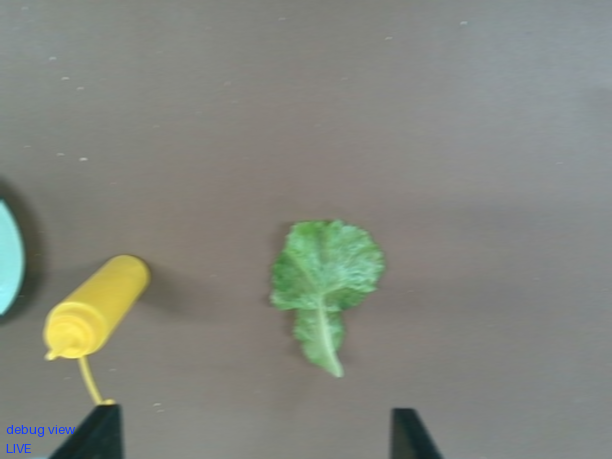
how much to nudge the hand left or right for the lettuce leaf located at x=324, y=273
right: 1.9 in
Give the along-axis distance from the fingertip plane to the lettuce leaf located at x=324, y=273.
12.7 in
